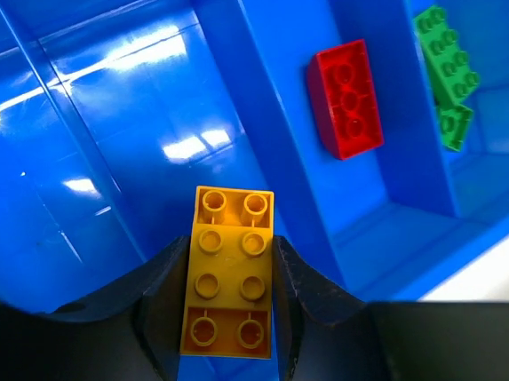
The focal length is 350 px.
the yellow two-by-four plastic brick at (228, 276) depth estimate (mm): 128
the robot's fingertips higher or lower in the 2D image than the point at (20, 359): higher
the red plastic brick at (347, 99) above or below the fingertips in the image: above
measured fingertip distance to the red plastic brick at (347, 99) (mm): 121
